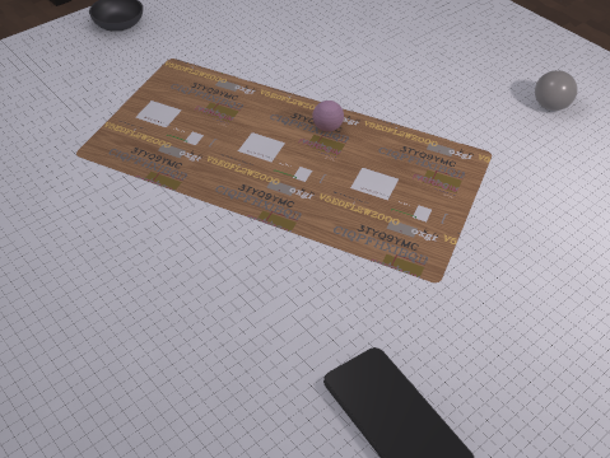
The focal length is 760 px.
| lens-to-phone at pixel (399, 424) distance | 29.5 inches |
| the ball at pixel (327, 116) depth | 40.3 inches |
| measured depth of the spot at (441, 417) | 29.8 inches |
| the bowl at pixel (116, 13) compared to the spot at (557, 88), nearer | the spot at (557, 88) |
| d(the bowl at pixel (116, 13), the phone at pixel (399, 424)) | 32.7 inches |
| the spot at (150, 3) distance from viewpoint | 49.8 inches |
